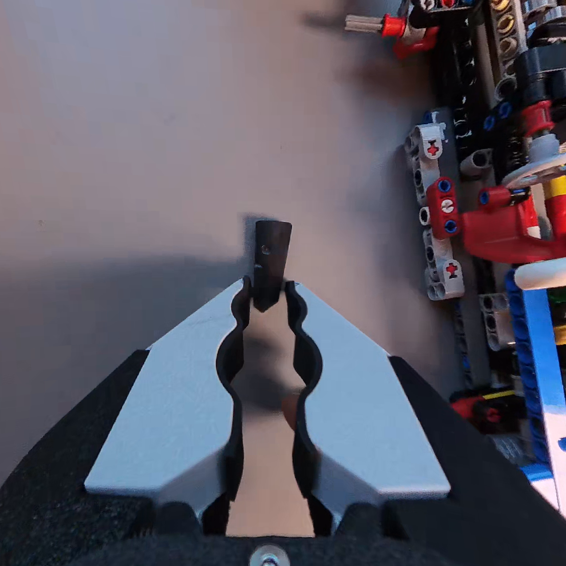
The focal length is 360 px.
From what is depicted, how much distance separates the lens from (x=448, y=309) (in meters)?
0.16

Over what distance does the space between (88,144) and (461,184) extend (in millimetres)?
159

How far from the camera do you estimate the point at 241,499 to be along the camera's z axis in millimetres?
146

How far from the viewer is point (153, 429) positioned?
0.230ft

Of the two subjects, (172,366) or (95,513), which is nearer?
(95,513)

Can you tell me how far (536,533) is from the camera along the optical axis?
55 millimetres

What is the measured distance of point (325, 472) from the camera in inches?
2.64

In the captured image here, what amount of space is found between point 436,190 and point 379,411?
101 mm

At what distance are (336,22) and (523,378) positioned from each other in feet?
0.54

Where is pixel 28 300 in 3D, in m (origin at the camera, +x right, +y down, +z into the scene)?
(-0.107, 0.009, 0.147)

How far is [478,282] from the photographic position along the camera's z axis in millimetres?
153

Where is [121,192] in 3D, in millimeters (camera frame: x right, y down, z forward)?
(-69, -37, 155)

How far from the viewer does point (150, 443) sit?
0.07m

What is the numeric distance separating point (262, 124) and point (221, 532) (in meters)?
0.18

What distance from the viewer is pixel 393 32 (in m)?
0.15

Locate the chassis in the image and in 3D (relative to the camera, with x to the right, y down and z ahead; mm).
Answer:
(537, 168), at (74, -32, 110)
